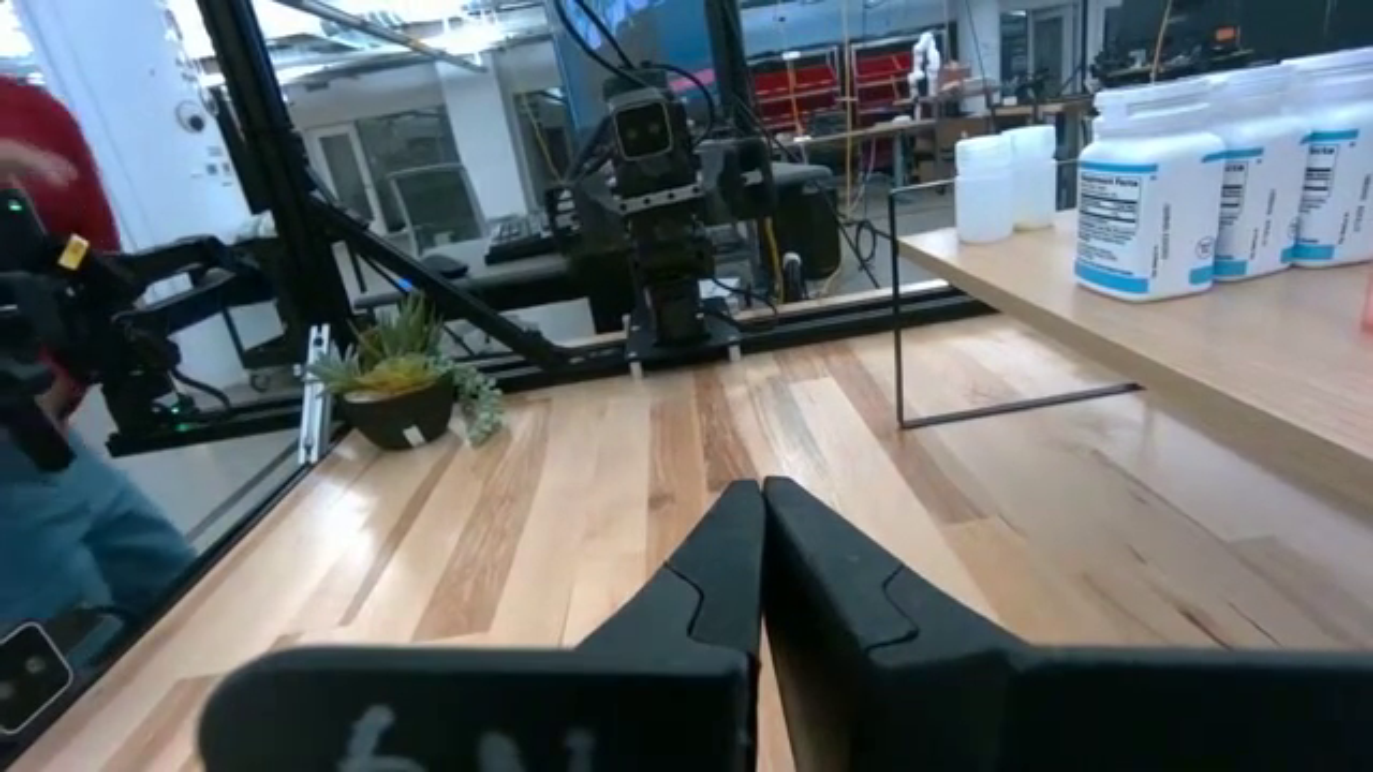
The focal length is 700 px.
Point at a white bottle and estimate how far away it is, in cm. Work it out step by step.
Location: (1150, 170)
Opposite edges: (1146, 300), (1155, 83)
Size in the image = sqrt((1155 - 1146)**2 + (300 - 83)**2) = 217 px
True size ~ 8.8 cm
Depth = focal length * true size / size in the image = 700 * 8.8 / 217 = 28.4 cm
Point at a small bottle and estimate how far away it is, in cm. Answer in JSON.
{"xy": [1037, 138], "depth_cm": 43.4}
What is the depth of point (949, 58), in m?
3.311
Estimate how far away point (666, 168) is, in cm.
56.5
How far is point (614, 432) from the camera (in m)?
0.622
